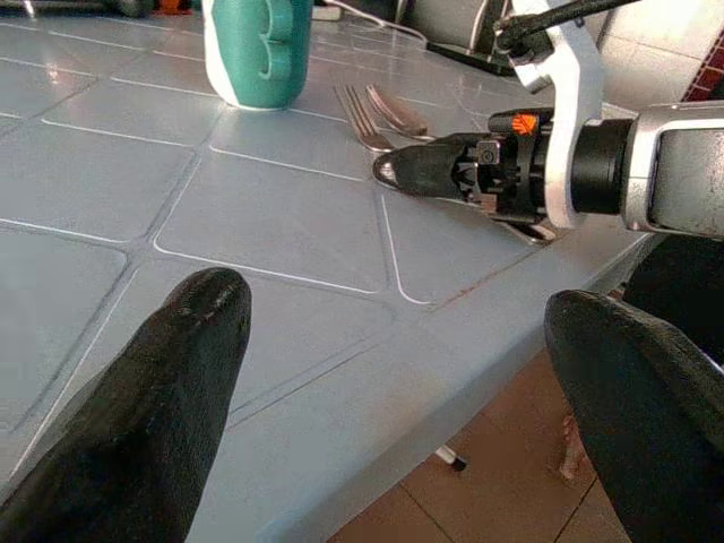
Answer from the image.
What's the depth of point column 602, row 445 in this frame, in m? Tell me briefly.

It's roughly 0.079 meters from the lens.

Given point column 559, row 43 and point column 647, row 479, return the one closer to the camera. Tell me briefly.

Pretty sure it's point column 647, row 479.

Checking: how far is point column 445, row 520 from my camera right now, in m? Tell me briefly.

The depth is 0.850 meters.

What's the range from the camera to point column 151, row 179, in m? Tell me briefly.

The camera is 0.239 meters from point column 151, row 179.

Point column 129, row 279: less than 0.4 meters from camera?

Yep.

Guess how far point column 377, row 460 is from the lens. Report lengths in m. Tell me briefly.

About 0.135 meters.

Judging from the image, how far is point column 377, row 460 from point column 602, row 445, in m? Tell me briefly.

My estimate is 0.073 meters.

